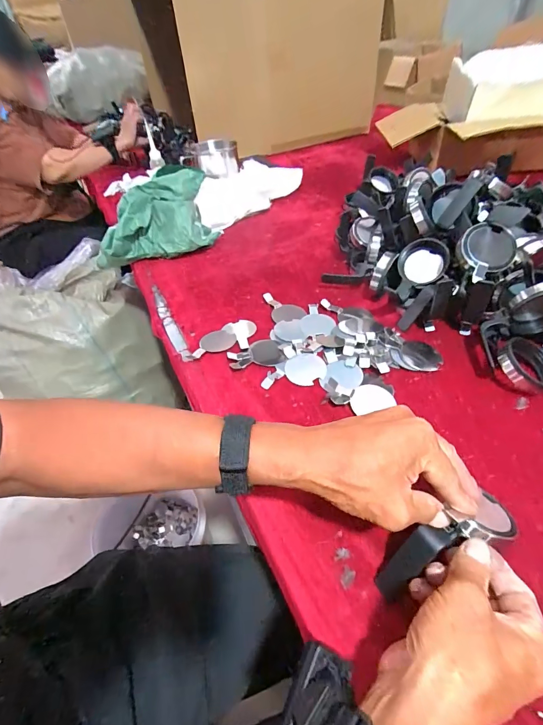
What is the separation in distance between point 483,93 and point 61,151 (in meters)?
1.19

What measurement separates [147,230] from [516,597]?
0.81 metres

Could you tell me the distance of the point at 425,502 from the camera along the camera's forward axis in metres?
0.28

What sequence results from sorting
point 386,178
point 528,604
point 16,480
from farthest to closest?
point 386,178
point 16,480
point 528,604

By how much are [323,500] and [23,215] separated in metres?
1.49

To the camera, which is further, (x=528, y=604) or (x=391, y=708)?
(x=528, y=604)

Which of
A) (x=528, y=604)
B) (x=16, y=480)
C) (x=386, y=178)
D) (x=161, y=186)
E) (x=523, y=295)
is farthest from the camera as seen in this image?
(x=386, y=178)

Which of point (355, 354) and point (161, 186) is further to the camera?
point (161, 186)

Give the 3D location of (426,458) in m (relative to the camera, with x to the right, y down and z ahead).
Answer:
(0.114, 0.071, 0.261)

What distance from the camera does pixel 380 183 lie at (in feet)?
2.85

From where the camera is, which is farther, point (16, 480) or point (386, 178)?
point (386, 178)

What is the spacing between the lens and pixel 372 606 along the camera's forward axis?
0.960 feet

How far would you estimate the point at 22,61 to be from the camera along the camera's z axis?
1.18m

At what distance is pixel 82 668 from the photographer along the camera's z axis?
0.33m

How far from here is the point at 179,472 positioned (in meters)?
0.28

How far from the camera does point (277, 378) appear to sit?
1.628 feet

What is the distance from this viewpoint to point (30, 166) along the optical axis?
1.17 meters

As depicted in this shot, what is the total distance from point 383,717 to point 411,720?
1.7 cm

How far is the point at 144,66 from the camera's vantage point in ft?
7.31

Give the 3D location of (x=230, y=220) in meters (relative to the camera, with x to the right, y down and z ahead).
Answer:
(-0.100, -0.344, 0.892)

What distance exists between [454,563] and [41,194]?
5.025 feet

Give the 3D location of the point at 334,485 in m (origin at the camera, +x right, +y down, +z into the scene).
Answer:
(0.047, 0.092, 0.263)

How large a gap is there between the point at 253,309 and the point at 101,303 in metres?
0.54
